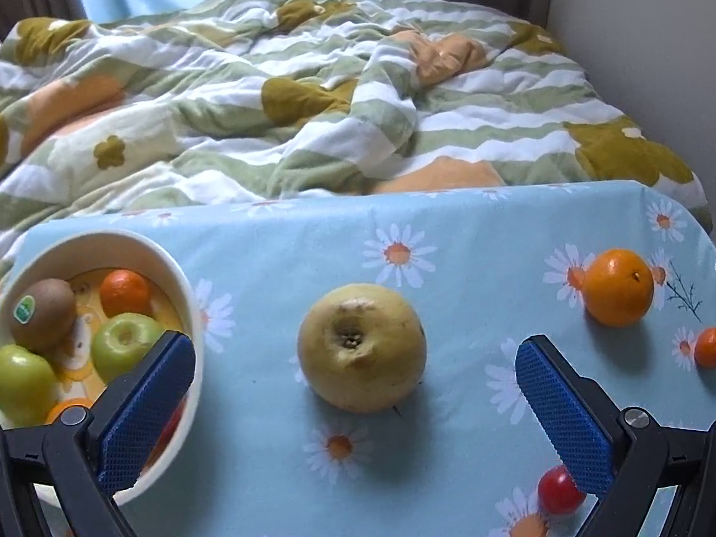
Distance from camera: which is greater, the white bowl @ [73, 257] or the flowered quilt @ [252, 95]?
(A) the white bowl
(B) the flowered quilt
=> B
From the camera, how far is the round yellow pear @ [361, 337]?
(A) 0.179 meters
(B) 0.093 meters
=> A
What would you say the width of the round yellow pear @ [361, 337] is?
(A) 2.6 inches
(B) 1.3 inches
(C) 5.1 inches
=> A
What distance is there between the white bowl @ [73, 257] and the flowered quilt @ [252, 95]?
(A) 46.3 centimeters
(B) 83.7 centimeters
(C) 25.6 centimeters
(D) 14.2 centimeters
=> A
